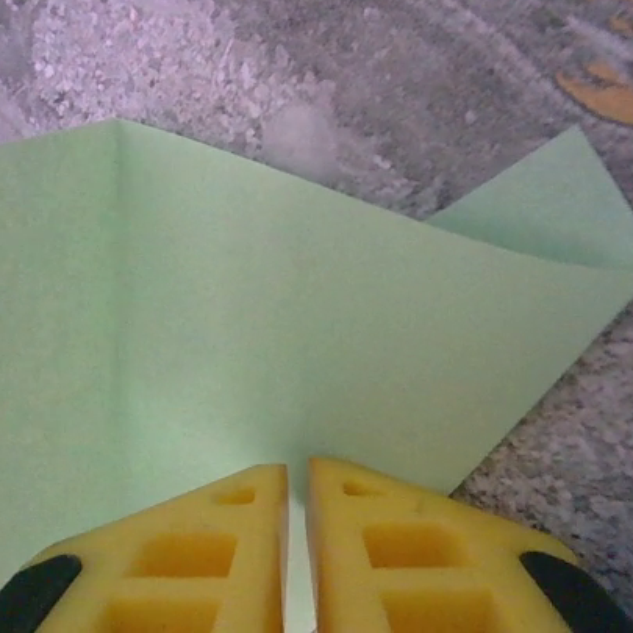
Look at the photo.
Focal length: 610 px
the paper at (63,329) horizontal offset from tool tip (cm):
left by 4.0
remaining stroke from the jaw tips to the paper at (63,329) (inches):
0.7
